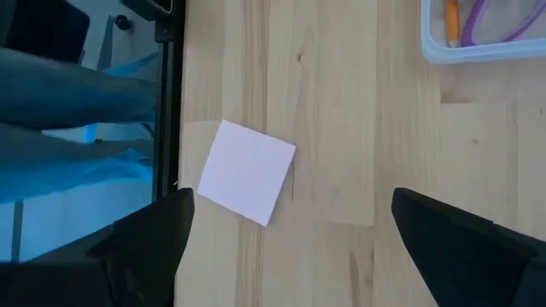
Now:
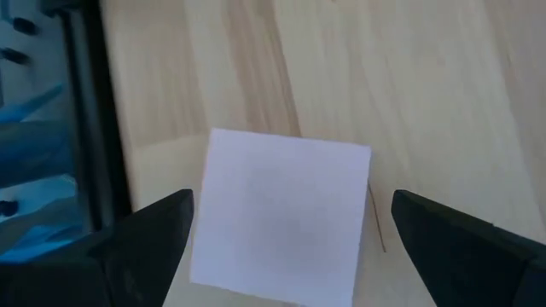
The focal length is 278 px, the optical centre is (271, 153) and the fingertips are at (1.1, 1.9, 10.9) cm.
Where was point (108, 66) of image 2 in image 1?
[181, 74]
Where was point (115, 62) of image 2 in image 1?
[184, 72]
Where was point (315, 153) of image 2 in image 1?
[268, 143]
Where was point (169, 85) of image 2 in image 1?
[207, 90]
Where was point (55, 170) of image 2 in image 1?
[149, 118]
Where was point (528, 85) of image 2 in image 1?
[386, 130]
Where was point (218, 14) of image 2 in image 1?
[239, 55]
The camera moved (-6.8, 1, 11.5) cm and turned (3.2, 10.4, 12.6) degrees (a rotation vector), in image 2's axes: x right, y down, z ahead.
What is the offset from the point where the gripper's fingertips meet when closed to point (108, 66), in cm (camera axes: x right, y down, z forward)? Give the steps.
Same point in image 1: (181, 74)
Lens distortion: small
Without the rotation = (181, 74) rotated by (-3.2, -10.4, -12.6) degrees = (108, 113)
Parallax in y = 113 - 66 = 47 px
Pixels from centre = 113 - 153 = -40 px
Depth = (focal length × move down - pixels from centre × move ahead) / parallax = (278 × 1 - (-40) × 11.5) / 47 = (278 - (-460)) / 47 = 738 / 47 = 15.7 cm
Right of the camera = (x - centre x) × depth / focal length = (108 - 271) × 15.7 / 278 = -9.2 cm
Down from the camera = (y - centre y) × depth / focal length = (66 - 153) × 15.7 / 278 = -4.9 cm
From the fingertips = (right, down, depth) - fingertips = (-9.2, -4.9, 15.7) - (1.1, 1.9, 10.9) = (-10.3, -6.8, 4.8) cm
Between the fingers? no
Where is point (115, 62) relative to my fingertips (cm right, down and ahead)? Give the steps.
Same point in image 1: (184, 72)
Lens distortion: small
Without the rotation = (184, 72) rotated by (-3.2, -10.4, -12.6) degrees = (111, 111)
Parallax in y = 111 - 62 = 49 px
Pixels from centre = 111 - 153 = -42 px
Depth = (focal length × move down - pixels from centre × move ahead) / parallax = (278 × 1 - (-42) × 11.5) / 49 = (278 - (-483)) / 49 = 761 / 49 = 15.5 cm
Right of the camera = (x - centre x) × depth / focal length = (115 - 271) × 15.5 / 278 = -8.7 cm
Down from the camera = (y - centre y) × depth / focal length = (62 - 153) × 15.5 / 278 = -5.1 cm
From the fingertips = (right, down, depth) - fingertips = (-8.7, -5.1, 15.5) - (1.1, 1.9, 10.9) = (-9.8, -7.0, 4.6) cm
Between the fingers? no
